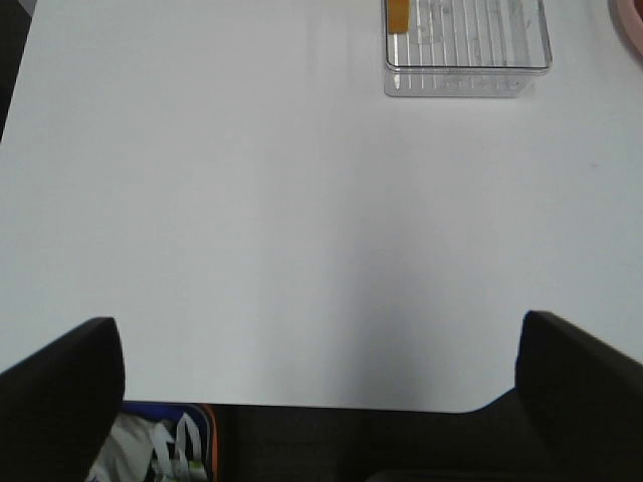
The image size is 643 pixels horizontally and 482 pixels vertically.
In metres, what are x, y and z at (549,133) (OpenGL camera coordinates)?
(0.195, 0.073, -0.424)

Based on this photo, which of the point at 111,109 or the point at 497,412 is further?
the point at 111,109

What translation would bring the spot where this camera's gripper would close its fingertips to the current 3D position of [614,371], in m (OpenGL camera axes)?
(0.052, 0.005, 0.032)

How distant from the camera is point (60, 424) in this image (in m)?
0.094

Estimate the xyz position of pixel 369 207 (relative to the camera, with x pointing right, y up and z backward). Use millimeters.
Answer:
(41, 10, -405)

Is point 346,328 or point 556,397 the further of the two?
point 346,328

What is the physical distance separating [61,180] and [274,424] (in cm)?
26.1

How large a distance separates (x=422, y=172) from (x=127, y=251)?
24.8 cm

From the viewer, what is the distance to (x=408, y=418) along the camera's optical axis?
36.3 centimetres

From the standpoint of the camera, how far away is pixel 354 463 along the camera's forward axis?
1.174ft

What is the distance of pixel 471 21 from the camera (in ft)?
1.514

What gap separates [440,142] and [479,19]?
133 mm

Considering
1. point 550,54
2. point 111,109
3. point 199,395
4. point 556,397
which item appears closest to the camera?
point 556,397

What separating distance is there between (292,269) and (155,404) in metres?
0.143

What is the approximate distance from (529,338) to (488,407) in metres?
0.282

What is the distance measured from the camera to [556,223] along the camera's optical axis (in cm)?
40.0

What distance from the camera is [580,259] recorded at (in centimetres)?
39.0

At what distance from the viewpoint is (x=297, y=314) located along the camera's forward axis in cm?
37.9

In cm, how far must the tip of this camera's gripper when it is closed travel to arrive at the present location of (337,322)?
26.1

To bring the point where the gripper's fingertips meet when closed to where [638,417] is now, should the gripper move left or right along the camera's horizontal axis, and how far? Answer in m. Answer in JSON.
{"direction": "right", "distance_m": 0.051}

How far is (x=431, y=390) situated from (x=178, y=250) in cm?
22.0

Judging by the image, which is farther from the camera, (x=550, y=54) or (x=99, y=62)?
(x=99, y=62)

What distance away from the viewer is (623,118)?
0.428m

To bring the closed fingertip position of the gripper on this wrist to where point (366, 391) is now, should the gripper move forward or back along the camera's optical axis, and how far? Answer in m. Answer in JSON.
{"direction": "forward", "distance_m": 0.241}

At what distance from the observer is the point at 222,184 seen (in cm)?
41.2

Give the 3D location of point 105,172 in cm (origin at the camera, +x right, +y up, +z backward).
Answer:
(-17.8, 3.9, -41.6)

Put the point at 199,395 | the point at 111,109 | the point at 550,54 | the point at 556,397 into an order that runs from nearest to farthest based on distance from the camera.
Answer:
the point at 556,397 → the point at 199,395 → the point at 550,54 → the point at 111,109
